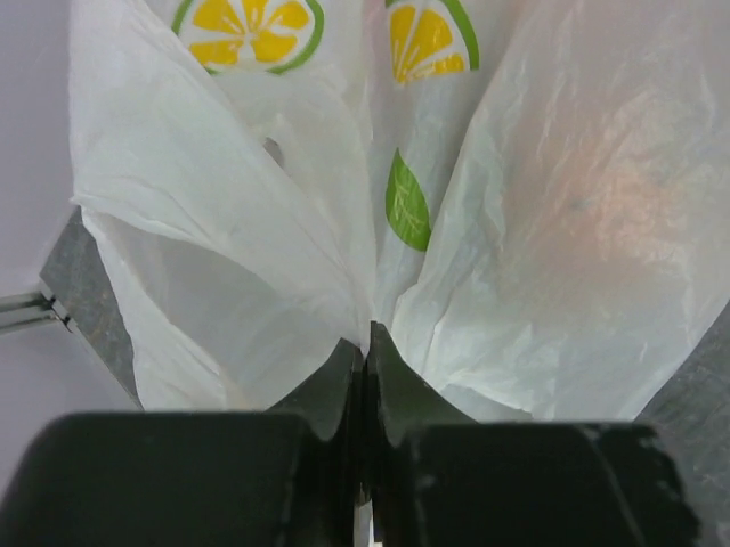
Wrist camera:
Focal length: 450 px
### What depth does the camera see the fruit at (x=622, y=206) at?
about 19.6cm

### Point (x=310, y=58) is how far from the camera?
about 24.2cm

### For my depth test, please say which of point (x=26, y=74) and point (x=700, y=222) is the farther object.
point (x=26, y=74)

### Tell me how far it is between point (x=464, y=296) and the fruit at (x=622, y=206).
about 8.5cm

